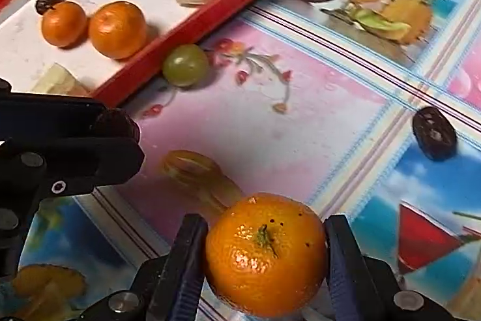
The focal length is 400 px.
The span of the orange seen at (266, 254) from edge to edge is 3.2 centimetres.
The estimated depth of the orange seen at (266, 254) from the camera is 9.9 centimetres.
